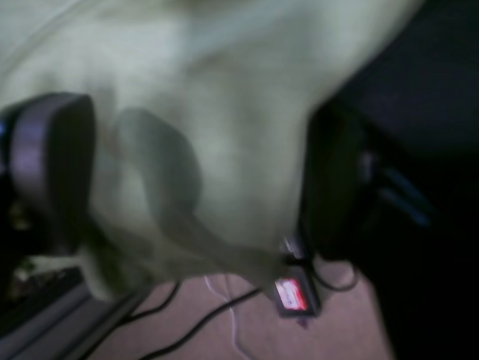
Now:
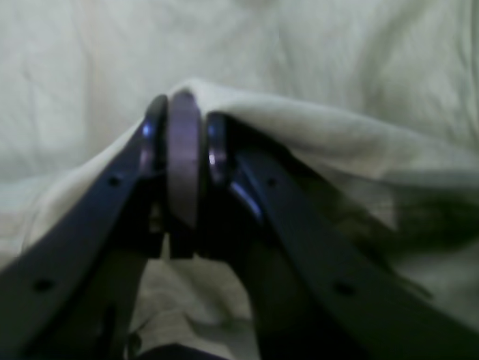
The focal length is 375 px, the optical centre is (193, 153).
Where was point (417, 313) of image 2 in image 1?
on the gripper
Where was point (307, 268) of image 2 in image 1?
on the gripper
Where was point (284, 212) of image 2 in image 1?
on the gripper
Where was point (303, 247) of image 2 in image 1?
on the gripper
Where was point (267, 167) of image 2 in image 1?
on the gripper
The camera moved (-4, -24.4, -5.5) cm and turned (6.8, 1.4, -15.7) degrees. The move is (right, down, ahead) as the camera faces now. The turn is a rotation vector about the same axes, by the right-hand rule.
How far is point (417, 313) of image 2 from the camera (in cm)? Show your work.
Match in image 1: it moves with the camera, so can't triangulate
Depth ≈ 5.3 cm
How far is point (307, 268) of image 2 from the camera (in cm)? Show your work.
Match in image 1: it moves with the camera, so can't triangulate
Depth ≈ 6.1 cm
